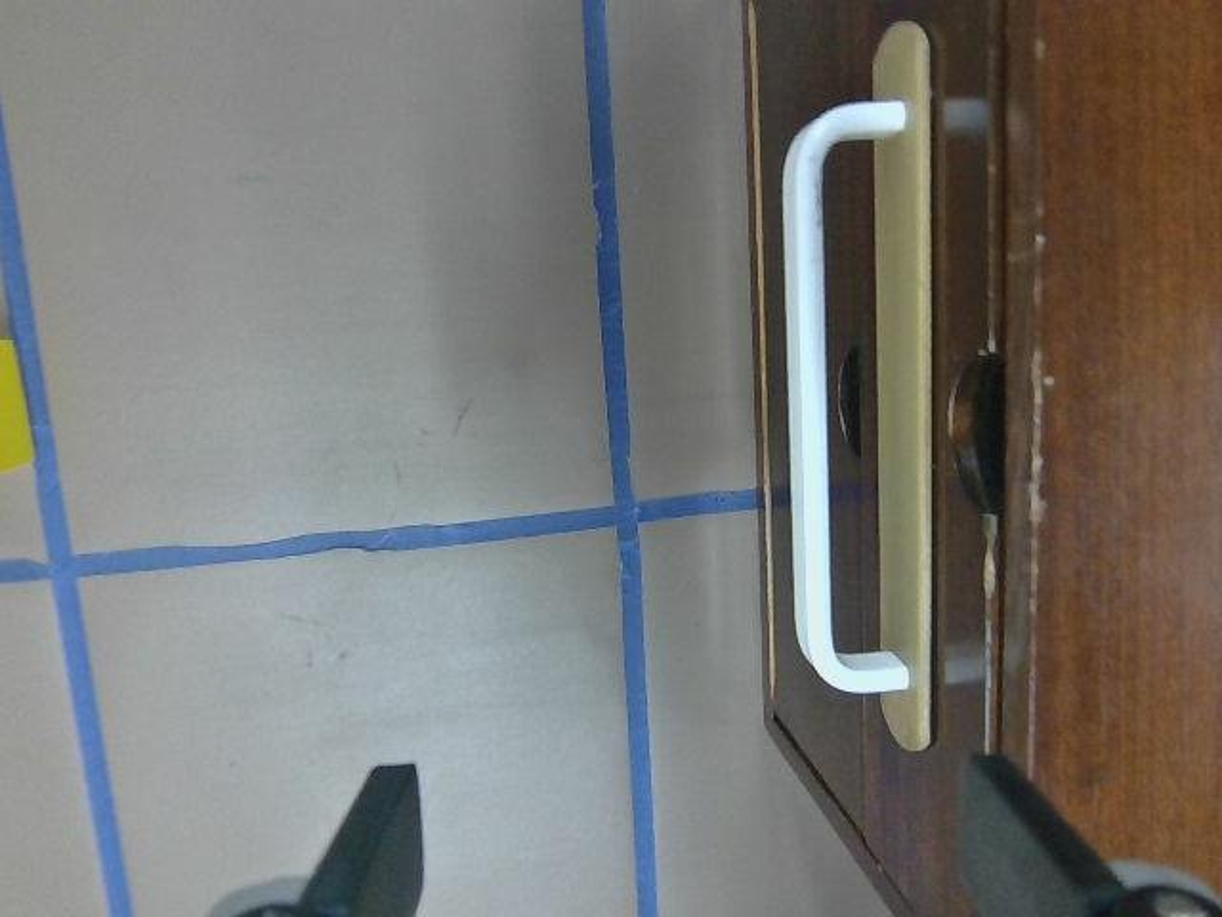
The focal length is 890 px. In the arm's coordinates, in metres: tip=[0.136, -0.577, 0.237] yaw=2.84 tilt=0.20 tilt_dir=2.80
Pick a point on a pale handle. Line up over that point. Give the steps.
Pale handle: pixel (810, 409)
Going straight down, the gripper lands at: (539, 524)
Error right in the picture ≈ 0.065 m
Error up in the picture ≈ 0.059 m
Picture right, in the arm's axes = (cos(yaw), sin(yaw)) = (cos(2.84), sin(2.84)) = (-0.955, 0.297)
Picture up, in the arm's axes = (-sin(yaw), cos(yaw)) = (-0.297, -0.955)
Move = error right × picture right + error up × picture up = 0.065 × (-0.955, 0.297) + 0.059 × (-0.297, -0.955) = (-0.080, -0.037) m
Goal = tip + move = (0.136, -0.577) + (-0.080, -0.037) = (0.056, -0.614) m
Length of the move = √((-0.080)² + (-0.037)²) = 0.088 m
Lined up before moving (within 0.02 m)? 0.088 ≥ 0.02, so no
